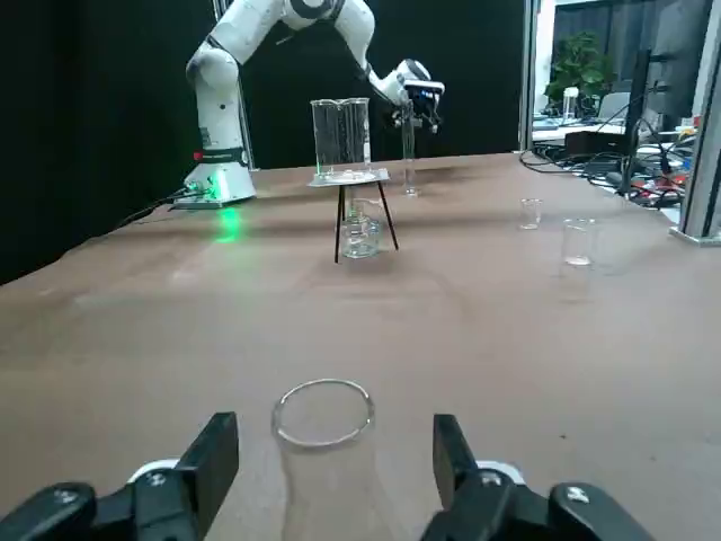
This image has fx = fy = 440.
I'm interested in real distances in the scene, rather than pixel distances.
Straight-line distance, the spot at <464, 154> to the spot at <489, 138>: 0.12 m.
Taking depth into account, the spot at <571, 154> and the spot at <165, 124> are 1.26 m apart.
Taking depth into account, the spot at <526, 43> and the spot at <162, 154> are 1.37 m apart.
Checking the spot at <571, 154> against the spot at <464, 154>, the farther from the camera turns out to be the spot at <464, 154>.
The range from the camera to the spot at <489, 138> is 1.78 m.
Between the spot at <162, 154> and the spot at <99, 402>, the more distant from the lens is the spot at <162, 154>.
